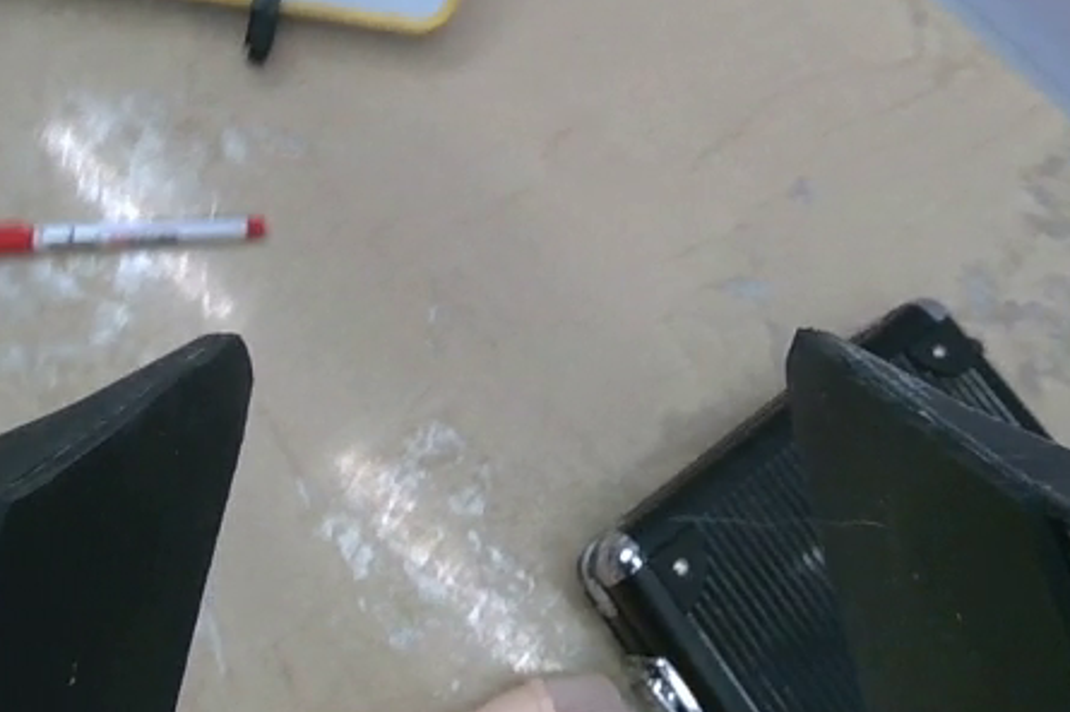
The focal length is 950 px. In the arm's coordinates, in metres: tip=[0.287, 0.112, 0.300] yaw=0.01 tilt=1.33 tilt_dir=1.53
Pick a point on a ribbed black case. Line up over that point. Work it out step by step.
Ribbed black case: at (710, 585)
Going straight down, the gripper lands at: (396, 566)
Gap right in the picture ≈ 0.117 m
Gap up in the picture ≈ -0.011 m
Picture right, in the arm's axes = (cos(yaw), sin(yaw)) = (cos(0.01), sin(0.01)) = (1.000, 0.010)
Picture up, in the arm's axes = (-sin(yaw), cos(yaw)) = (-0.010, 1.000)
Move = gap right · picture right + gap up · picture up = 0.117 · (1.000, 0.010) + (-0.011) · (-0.010, 1.000) = (0.117, -0.010) m
Target = tip + move = (0.287, 0.112) + (0.117, -0.010) = (0.404, 0.102) m
Length of the move = √(0.117² + (-0.010)²) = 0.117 m
Lined up to begin with (within 0.02 m)? 0.117 ≥ 0.02, so no
